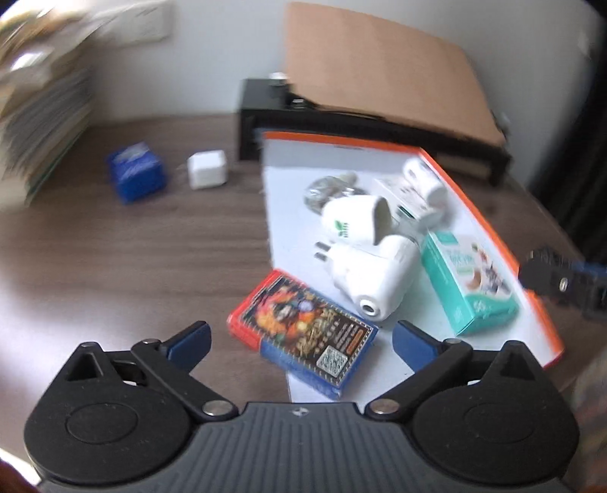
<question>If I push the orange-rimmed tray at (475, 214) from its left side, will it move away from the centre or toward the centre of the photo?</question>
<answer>away from the centre</answer>
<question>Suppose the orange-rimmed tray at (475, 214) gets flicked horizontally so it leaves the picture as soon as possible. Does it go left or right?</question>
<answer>right</answer>
